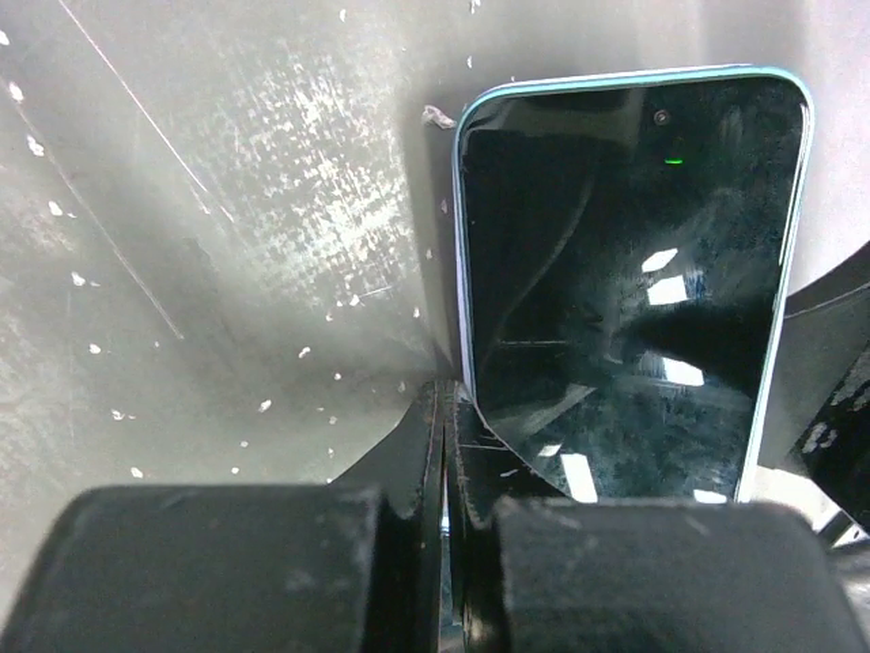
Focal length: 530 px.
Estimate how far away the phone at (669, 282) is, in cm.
12.9
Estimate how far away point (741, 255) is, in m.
0.125
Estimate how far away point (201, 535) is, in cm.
3.2
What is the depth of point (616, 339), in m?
0.137
